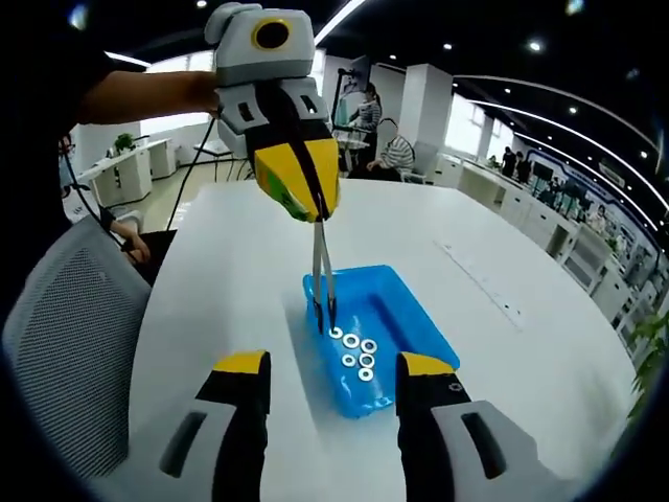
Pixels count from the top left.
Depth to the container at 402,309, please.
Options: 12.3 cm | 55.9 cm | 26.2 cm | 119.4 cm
26.2 cm
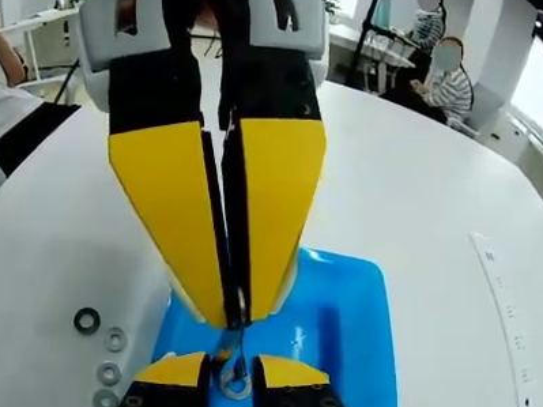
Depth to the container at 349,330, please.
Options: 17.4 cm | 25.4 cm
17.4 cm
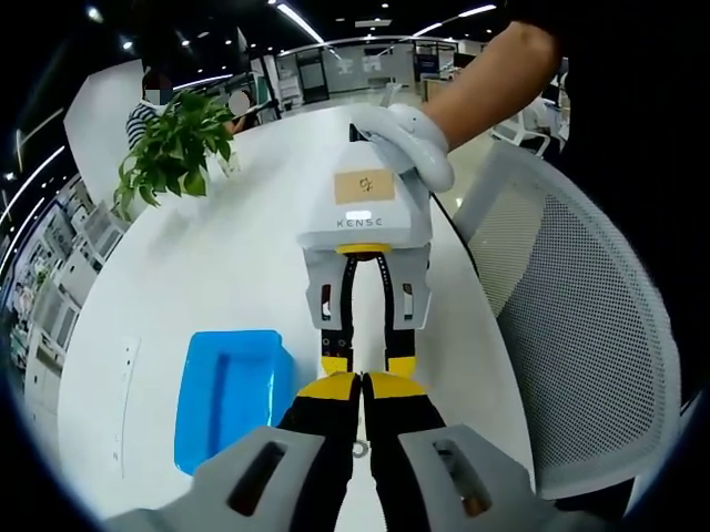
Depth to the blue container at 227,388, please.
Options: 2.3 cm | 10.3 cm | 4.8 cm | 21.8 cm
21.8 cm
